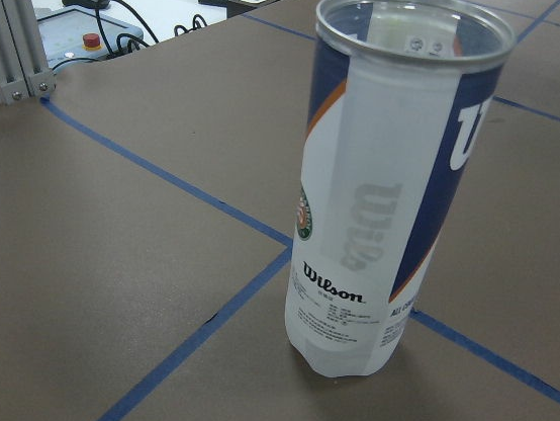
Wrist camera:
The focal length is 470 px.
> 27 centimeters: is the surface at x=308, y=168 farther than that from the camera?
no
> 40 centimeters: is the surface at x=526, y=12 farther than that from the camera?
yes
> 10 centimeters: is the surface at x=361, y=156 farther than that from the camera?
yes
> 17 centimeters: is the surface at x=56, y=401 farther than that from the camera?
yes
